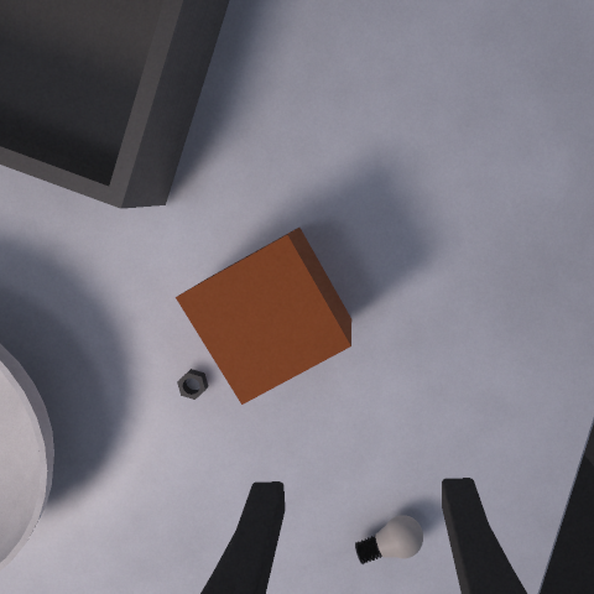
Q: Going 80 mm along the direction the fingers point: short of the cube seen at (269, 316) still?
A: Yes.
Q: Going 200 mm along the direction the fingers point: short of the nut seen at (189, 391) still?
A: No.
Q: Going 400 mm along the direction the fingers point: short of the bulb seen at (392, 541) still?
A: No.
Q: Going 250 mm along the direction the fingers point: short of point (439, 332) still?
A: No.
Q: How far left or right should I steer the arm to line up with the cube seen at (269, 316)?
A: 4.0 cm to the left, roughly.
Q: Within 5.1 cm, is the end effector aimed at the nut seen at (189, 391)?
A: No.
